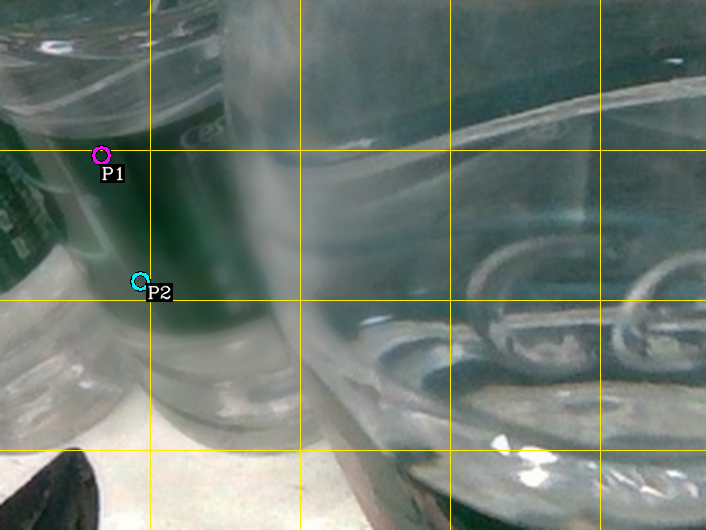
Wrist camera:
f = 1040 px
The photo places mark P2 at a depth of 195 millimeters.
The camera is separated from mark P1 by 171 millimeters.
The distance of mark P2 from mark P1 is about 32 millimeters.
